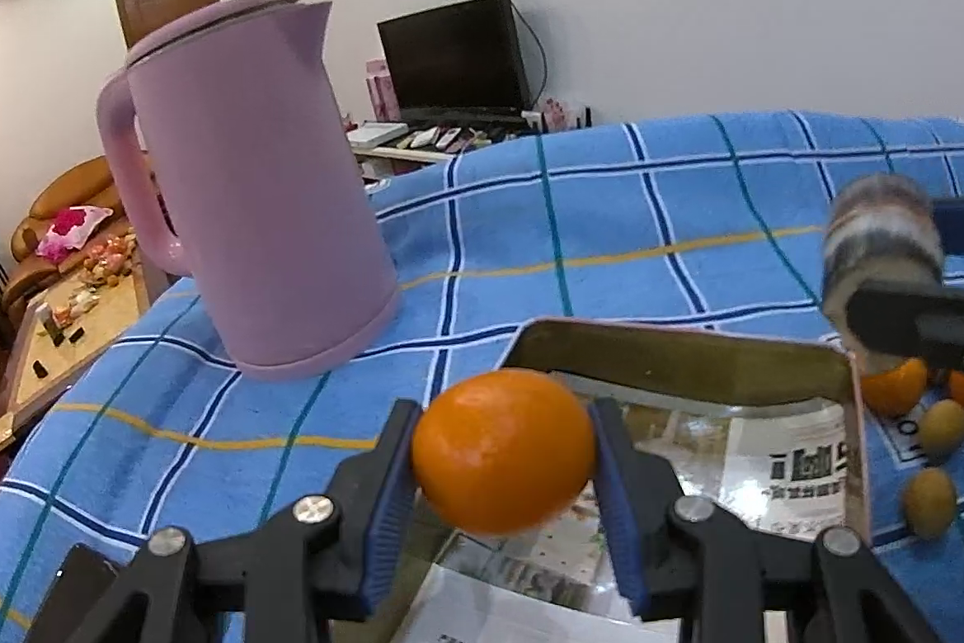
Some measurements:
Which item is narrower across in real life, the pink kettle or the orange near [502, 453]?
orange
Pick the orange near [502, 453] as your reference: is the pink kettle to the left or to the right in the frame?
left
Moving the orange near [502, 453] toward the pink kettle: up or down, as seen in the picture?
up
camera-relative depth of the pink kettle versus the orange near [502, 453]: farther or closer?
farther
